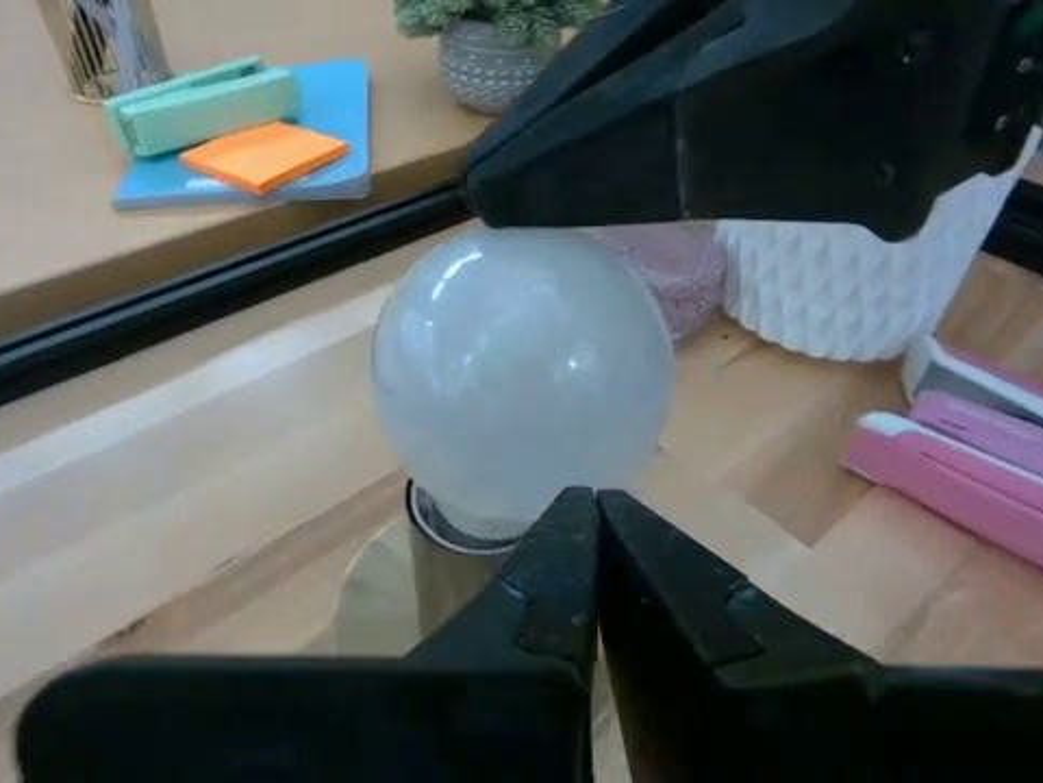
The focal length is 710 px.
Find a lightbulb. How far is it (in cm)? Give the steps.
Location: (524, 362)
Edges: (386, 436), (653, 302)
Apparent size = √((653 − 386)² + (436 − 302)²) = 299 px
Real size ≈ 5.5 cm
Distance from the camera = focal length × real size ÷ apparent size = 710 × 5.5 ÷ 299 = 13.1 cm
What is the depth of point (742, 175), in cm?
12.2
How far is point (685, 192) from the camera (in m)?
0.123
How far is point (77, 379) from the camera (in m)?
0.323
